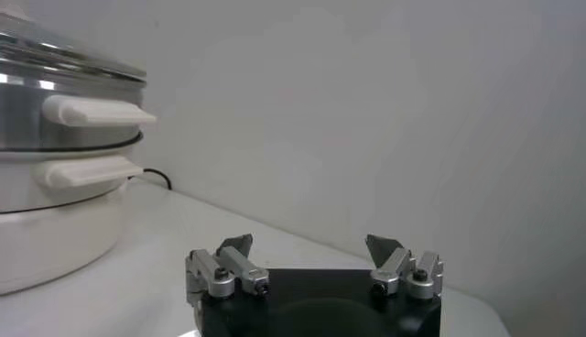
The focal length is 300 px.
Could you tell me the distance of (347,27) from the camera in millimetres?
490

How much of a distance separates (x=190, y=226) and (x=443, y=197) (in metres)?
0.41

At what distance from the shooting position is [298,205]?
56.1cm

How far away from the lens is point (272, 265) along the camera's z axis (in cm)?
44.4

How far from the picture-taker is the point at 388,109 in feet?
1.60

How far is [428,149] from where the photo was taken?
0.47 meters

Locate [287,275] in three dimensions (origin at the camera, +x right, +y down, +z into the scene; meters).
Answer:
(-0.005, 0.056, 0.165)

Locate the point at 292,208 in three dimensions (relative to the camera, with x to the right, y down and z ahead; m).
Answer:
(-0.007, 0.067, 0.565)

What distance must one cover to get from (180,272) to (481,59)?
0.51 metres

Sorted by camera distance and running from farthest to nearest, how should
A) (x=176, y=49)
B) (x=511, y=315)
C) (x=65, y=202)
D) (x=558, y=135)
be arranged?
(x=176, y=49) → (x=511, y=315) → (x=558, y=135) → (x=65, y=202)

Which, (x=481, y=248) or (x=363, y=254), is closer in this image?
(x=481, y=248)

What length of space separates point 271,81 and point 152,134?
0.29 m

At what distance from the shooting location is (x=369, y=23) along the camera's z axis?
47.8 cm

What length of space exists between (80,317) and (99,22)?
2.046 ft

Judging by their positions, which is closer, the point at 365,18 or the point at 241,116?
the point at 365,18

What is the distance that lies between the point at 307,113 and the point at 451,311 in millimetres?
376

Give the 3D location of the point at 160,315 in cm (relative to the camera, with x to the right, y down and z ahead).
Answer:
(-13.9, 14.7, 30.8)

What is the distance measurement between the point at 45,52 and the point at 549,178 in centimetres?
60.4

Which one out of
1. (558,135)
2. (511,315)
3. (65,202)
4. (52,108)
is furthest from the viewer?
(511,315)

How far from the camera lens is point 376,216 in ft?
1.70

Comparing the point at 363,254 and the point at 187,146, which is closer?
the point at 363,254

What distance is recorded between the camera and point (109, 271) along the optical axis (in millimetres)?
353

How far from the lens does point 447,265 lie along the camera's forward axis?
1.610 ft
